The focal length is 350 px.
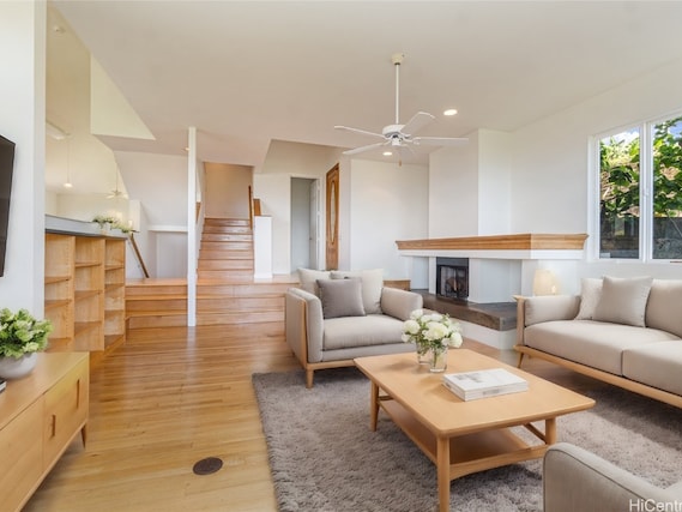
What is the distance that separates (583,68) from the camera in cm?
323

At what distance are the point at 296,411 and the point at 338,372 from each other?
0.83m

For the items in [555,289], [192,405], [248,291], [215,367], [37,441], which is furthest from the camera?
[248,291]

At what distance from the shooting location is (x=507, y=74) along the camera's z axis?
11.0ft

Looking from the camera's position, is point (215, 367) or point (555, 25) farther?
point (215, 367)

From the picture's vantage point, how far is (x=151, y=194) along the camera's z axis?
672 centimetres

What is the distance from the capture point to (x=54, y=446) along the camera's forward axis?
1559 millimetres

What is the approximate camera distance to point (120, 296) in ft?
13.4

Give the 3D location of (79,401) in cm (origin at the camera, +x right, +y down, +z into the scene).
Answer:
(-135, 75, 184)

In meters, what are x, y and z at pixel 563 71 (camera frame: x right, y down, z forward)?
(2.07, -1.71, 3.28)

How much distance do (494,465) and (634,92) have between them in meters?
3.85

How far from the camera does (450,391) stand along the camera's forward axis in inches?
68.4

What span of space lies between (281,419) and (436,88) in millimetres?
3327

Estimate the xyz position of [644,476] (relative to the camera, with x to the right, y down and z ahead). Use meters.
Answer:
(1.42, 1.03, 1.64)

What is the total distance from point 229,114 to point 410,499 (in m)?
4.30

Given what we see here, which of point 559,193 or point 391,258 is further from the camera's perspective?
point 391,258

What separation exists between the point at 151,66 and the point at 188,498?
3.42 metres

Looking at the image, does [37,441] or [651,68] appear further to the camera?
[651,68]

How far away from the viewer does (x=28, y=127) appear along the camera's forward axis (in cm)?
194

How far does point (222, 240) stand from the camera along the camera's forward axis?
7.59m

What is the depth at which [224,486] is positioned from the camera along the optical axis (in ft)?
5.36

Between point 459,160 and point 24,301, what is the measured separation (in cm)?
503

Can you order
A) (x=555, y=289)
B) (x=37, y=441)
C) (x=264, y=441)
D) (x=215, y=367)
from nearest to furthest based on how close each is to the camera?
(x=37, y=441), (x=264, y=441), (x=215, y=367), (x=555, y=289)
